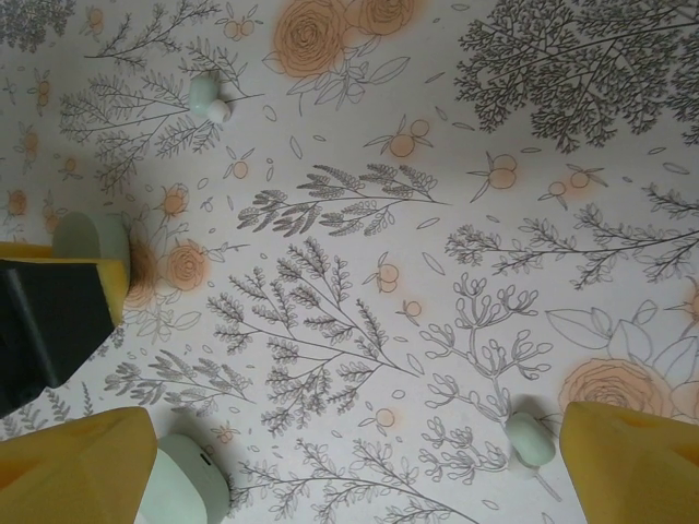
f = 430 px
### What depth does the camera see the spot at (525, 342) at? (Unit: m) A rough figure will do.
I'd say 0.18 m.

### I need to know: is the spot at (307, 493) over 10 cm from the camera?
yes

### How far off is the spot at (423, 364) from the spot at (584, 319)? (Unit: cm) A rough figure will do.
The distance is about 7 cm.

